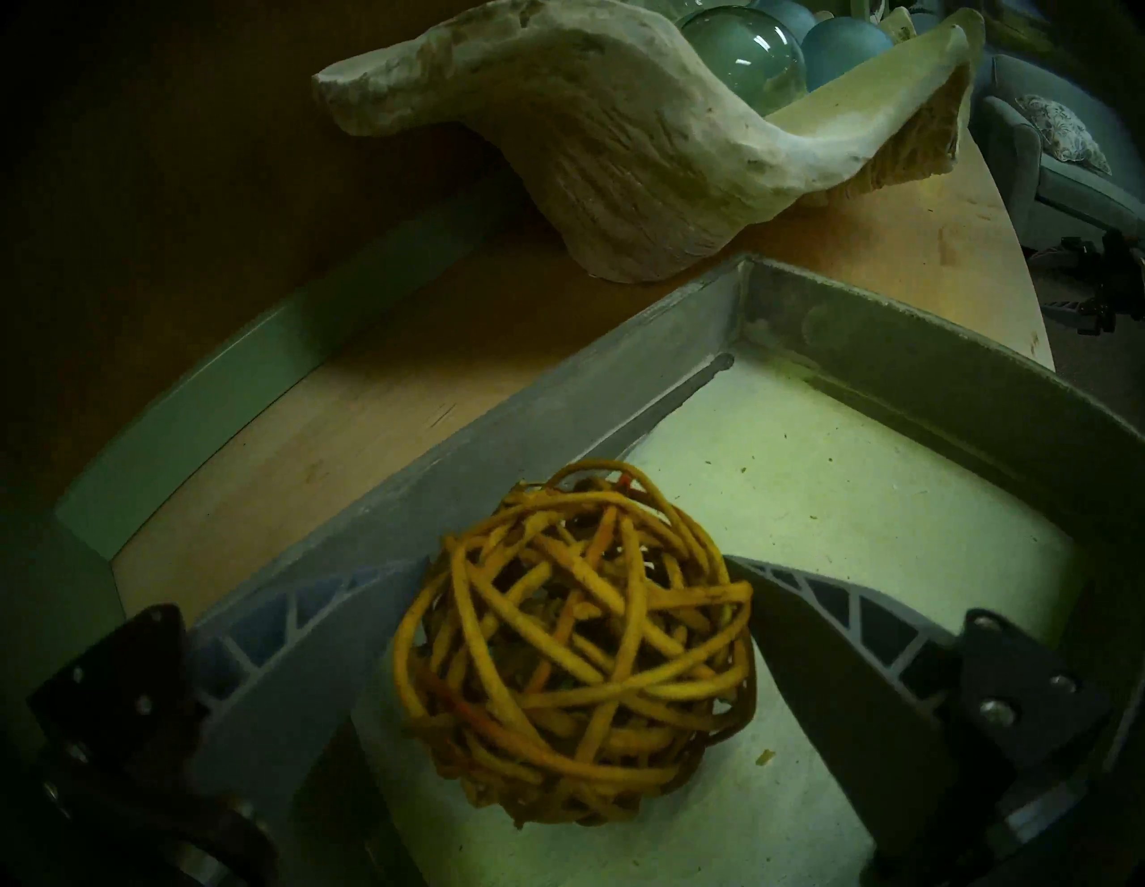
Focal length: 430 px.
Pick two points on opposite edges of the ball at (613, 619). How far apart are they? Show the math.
True size ≈ 7.4 cm
Edges: (437, 769), (710, 538)
Apparent size = √((710 − 437)² + (769 − 538)²) = 358 px
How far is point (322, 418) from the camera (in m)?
0.268
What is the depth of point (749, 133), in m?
0.132
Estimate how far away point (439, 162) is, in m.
0.354
